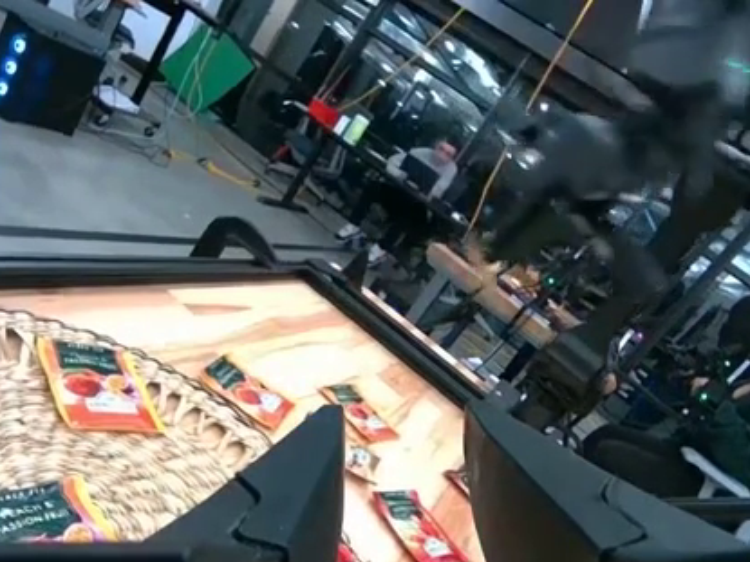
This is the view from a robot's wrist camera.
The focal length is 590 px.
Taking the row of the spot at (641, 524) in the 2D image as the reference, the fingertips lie above it.
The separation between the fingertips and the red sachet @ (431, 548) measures 365 millimetres.
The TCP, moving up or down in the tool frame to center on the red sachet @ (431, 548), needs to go 250 millimetres down.
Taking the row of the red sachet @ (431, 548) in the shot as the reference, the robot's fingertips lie above it.
